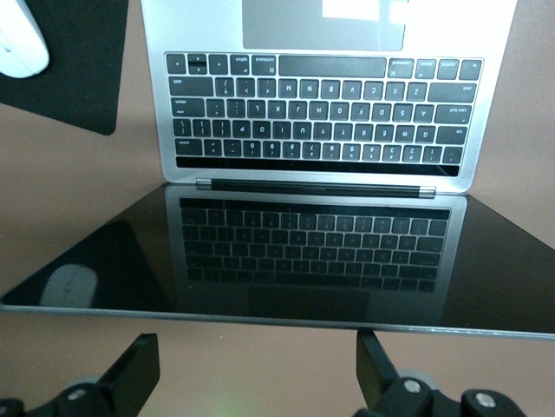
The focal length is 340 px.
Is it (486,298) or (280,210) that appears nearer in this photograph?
(486,298)

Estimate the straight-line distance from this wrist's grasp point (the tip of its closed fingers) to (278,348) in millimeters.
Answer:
279

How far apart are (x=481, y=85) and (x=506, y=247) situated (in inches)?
5.95

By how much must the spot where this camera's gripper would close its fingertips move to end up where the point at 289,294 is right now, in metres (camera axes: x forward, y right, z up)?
(0.006, 0.015, 0.020)

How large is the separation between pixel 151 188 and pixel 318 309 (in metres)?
0.254

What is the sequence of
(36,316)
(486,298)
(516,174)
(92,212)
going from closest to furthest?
(486,298)
(516,174)
(92,212)
(36,316)

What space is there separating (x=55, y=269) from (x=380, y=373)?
175mm

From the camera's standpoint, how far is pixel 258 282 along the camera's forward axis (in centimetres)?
18.1

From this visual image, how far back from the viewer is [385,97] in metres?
0.296

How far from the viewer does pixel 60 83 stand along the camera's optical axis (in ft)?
1.027

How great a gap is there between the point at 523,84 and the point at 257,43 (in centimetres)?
23.4

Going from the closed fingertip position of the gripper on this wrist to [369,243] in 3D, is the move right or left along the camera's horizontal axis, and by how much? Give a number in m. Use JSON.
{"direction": "right", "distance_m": 0.070}

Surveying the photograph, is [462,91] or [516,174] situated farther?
[516,174]

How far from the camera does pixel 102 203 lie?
1.176 ft

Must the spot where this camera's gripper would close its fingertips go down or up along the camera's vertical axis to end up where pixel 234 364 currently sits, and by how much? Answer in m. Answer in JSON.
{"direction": "down", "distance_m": 0.135}

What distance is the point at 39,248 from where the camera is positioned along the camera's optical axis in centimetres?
38.5

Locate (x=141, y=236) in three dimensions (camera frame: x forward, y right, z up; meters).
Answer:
(0.229, -0.094, -0.017)

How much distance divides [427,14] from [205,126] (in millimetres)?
211

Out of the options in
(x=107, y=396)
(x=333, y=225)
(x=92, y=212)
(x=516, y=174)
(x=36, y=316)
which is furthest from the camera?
(x=36, y=316)

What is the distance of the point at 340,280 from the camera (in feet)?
0.600

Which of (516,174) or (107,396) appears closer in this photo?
(107,396)

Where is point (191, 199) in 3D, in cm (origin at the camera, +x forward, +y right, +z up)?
(30.1, -8.0, 1.2)

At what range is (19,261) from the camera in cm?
39.2

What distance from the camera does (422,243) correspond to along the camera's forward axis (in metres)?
0.224

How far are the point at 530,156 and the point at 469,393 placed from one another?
0.299 meters

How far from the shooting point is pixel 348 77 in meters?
0.291

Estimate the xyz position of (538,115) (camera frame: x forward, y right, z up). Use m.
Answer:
(0.301, 0.234, 0.087)
